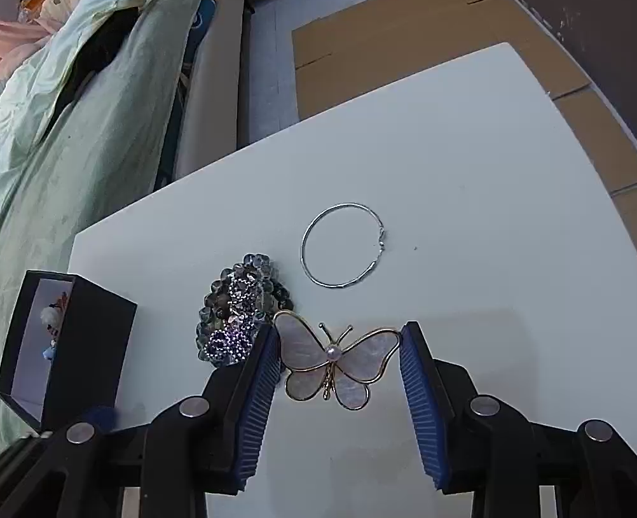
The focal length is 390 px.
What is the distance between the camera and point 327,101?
3.163ft

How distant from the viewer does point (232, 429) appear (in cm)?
7.6

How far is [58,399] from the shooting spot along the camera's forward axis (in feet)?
0.692

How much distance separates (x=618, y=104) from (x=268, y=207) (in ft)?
2.505

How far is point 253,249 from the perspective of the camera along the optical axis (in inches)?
9.91

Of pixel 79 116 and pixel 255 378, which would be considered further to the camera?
pixel 79 116

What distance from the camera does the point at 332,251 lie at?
224 millimetres

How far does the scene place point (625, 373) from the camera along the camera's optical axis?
0.412 feet

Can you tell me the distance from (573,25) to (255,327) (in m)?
0.893

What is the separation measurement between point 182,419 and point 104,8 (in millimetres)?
870

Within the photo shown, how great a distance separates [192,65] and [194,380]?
2.690 ft

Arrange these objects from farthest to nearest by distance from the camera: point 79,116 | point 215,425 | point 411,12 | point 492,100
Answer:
point 411,12
point 79,116
point 492,100
point 215,425

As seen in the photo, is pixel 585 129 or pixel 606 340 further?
pixel 585 129

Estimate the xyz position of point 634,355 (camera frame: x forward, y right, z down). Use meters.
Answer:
(0.126, 0.137, 0.045)

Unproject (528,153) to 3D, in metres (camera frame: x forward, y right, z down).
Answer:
(0.188, 0.115, -0.057)

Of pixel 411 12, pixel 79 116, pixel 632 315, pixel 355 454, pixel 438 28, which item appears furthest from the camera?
pixel 411 12

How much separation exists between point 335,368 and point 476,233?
0.104 metres

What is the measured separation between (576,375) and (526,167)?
11.1 cm

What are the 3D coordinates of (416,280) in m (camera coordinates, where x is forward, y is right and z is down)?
(0.194, 0.049, 0.011)

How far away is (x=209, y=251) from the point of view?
0.886 ft

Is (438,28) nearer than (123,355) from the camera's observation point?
No

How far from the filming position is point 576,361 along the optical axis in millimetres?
140

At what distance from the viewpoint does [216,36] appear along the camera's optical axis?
93.9 cm
